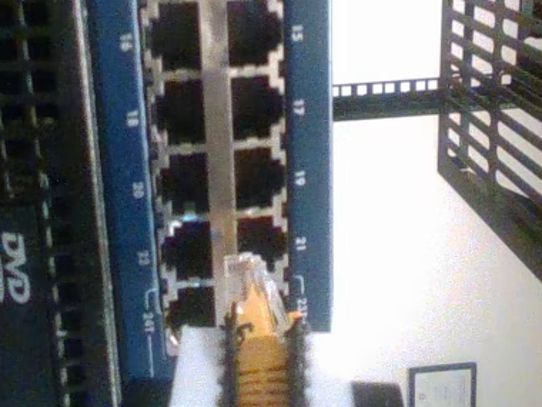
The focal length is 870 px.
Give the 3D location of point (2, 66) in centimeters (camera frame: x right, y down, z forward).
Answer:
(-4.5, -2.3, 14.4)

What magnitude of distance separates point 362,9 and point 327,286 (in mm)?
1738

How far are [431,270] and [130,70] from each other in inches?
109.68

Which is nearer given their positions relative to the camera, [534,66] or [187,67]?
[187,67]

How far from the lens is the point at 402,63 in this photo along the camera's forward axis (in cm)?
185.8

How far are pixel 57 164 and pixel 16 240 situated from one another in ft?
0.052

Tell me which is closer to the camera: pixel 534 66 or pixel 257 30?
pixel 257 30

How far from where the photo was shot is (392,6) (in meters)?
1.864

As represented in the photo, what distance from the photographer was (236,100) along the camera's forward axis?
0.165 meters

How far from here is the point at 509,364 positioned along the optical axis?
115.85 inches

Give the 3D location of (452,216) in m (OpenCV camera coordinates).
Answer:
(0.594, 0.042, 2.846)

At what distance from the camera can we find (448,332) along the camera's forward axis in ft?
9.563

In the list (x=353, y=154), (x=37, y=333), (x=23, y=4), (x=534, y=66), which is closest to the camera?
(x=23, y=4)

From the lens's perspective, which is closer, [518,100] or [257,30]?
[257,30]

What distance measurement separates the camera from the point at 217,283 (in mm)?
176

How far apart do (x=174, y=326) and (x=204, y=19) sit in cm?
6.4

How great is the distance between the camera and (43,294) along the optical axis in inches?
6.29

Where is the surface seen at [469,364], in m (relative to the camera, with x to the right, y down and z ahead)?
(0.662, 0.535, 2.934)

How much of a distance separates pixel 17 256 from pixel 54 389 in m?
0.028

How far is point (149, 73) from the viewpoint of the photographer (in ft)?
0.522

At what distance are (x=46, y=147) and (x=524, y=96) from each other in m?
0.355

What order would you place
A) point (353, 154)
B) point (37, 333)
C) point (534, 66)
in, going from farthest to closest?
point (353, 154)
point (534, 66)
point (37, 333)

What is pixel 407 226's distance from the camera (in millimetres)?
2846
